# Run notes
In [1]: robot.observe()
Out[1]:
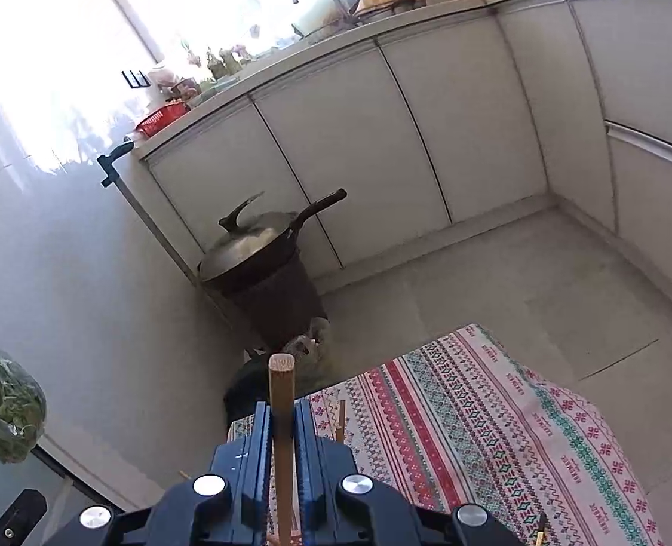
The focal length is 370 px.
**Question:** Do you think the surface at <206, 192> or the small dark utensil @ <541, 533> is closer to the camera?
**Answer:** the small dark utensil @ <541, 533>

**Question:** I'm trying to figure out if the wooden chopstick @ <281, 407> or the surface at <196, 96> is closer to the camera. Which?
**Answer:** the wooden chopstick @ <281, 407>

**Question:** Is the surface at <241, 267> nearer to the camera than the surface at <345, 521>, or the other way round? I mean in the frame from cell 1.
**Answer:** the surface at <345, 521>

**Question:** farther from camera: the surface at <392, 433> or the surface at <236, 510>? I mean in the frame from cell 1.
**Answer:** the surface at <392, 433>

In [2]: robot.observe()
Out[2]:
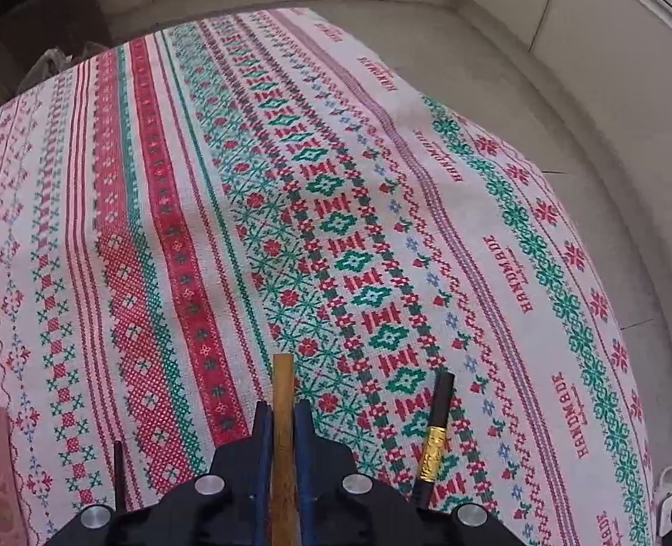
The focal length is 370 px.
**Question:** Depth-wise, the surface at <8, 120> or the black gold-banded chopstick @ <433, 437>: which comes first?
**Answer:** the black gold-banded chopstick @ <433, 437>

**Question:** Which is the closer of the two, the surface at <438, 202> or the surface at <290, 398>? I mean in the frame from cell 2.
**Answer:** the surface at <290, 398>

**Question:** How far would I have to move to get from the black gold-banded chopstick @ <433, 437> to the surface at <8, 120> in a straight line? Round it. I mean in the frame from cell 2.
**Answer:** 14 inches

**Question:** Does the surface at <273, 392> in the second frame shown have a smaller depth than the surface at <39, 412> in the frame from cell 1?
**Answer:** yes

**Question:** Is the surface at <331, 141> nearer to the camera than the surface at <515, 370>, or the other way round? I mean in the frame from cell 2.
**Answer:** the surface at <515, 370>

